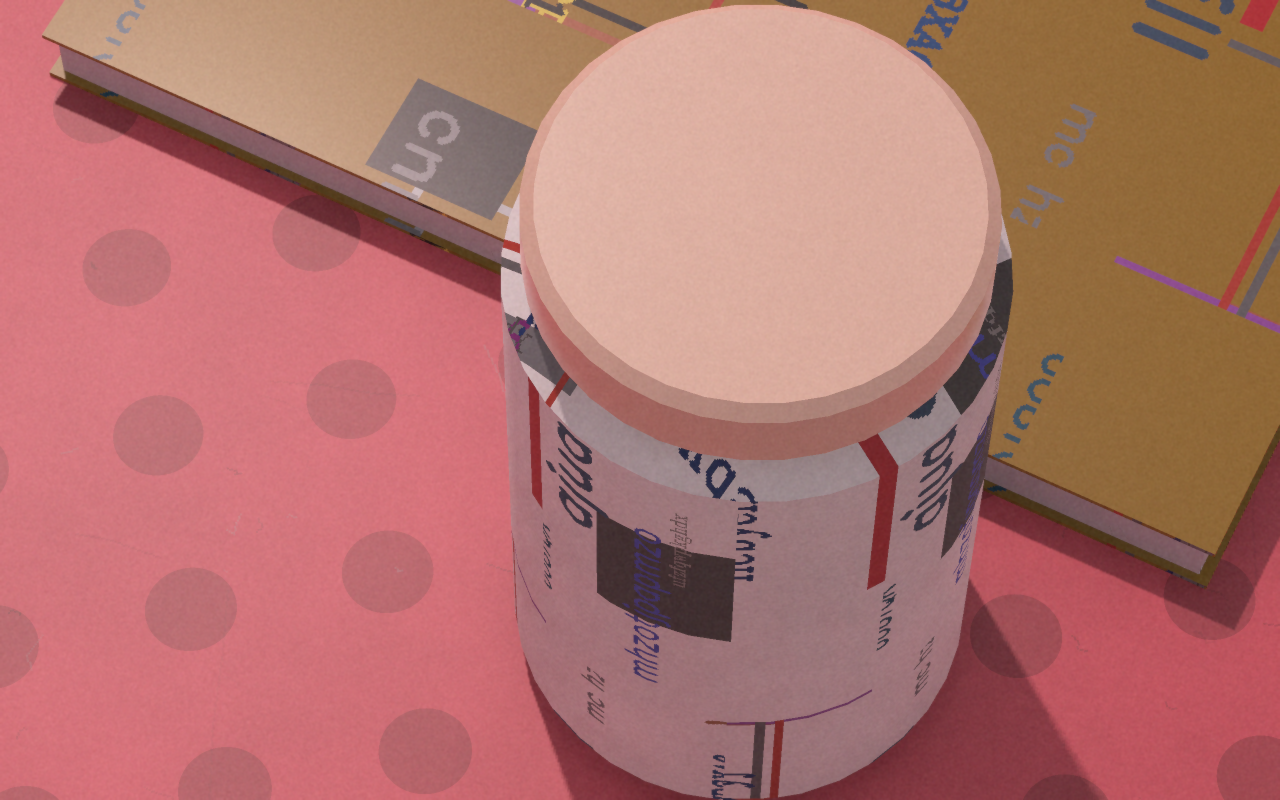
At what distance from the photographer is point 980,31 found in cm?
79.8

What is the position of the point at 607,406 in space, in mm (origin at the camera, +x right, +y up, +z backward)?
(-4, -1, -643)

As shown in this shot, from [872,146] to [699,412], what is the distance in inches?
1.86

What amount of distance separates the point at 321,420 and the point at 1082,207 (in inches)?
5.18

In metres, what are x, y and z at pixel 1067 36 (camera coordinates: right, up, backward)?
(0.073, 0.062, -0.797)

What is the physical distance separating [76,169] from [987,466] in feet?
0.538

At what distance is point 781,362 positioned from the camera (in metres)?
0.633

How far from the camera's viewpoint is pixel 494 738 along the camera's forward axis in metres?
0.751

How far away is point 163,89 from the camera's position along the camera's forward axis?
79.2cm

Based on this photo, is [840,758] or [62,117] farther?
[62,117]

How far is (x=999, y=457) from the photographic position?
0.760 metres

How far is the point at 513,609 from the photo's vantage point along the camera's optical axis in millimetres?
761

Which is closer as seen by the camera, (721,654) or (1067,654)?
(721,654)

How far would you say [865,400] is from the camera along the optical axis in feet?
2.075

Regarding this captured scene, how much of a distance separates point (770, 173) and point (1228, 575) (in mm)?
153

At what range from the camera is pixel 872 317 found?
63.6cm

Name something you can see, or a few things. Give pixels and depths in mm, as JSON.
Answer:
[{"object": "jar", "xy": [750, 396], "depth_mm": 631}]

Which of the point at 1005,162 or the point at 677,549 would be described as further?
the point at 1005,162
